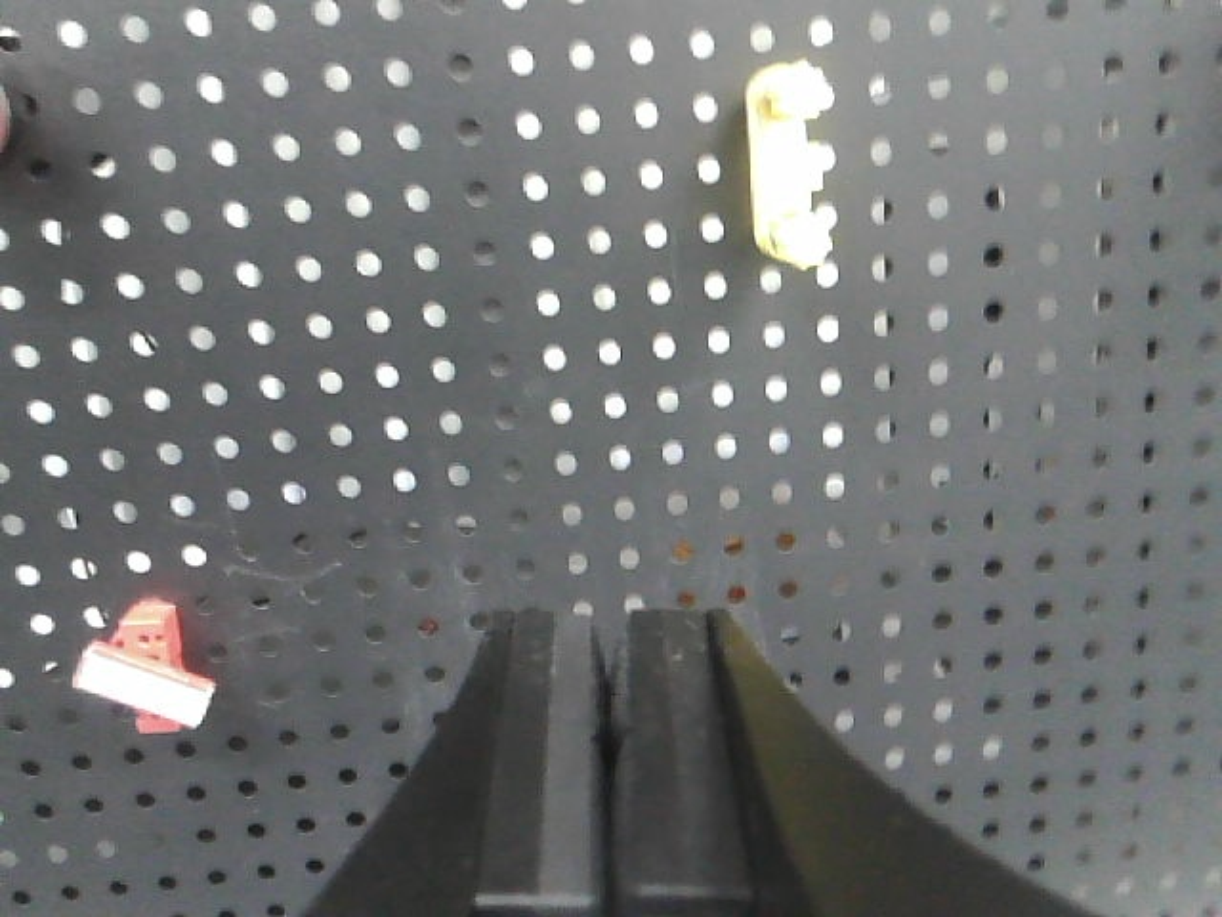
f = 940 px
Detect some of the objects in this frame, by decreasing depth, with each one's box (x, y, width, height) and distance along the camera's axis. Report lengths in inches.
red and white block: [73, 600, 143, 134], 10.7 in
black perforated board: [0, 0, 1222, 915], 10.4 in

